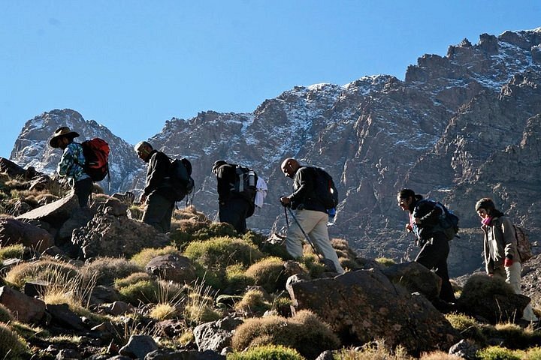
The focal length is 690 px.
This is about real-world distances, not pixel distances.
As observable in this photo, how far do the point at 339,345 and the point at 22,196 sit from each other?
1297cm

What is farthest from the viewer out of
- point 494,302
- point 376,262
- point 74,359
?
point 376,262

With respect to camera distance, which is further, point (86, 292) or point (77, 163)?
point (77, 163)

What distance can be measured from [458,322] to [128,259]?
617cm

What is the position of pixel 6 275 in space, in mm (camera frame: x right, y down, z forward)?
(-3726, 1352, 9680)

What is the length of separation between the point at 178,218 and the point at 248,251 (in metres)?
7.18

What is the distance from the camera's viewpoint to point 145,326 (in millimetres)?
7941

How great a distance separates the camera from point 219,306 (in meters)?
9.79

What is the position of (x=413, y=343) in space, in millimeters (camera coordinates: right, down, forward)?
(1772, 2023, 8492)

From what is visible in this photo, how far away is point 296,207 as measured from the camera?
13.1 m

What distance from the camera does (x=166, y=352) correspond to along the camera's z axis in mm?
6160

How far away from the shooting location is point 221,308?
9.52m

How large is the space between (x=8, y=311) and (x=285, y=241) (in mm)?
7911

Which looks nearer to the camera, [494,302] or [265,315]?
[265,315]

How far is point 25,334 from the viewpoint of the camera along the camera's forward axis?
6.88 m

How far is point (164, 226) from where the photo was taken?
599 inches

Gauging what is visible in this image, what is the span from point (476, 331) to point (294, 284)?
2628 millimetres

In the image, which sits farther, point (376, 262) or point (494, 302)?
point (376, 262)

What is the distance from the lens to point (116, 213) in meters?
13.7

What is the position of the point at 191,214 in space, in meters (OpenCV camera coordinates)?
(-2.51, 1.09, 21.92)

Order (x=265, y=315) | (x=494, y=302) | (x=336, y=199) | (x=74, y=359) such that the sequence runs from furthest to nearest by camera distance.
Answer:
(x=336, y=199)
(x=494, y=302)
(x=265, y=315)
(x=74, y=359)

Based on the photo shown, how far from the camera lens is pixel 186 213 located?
21.8 metres

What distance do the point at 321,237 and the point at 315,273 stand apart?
3.25 feet
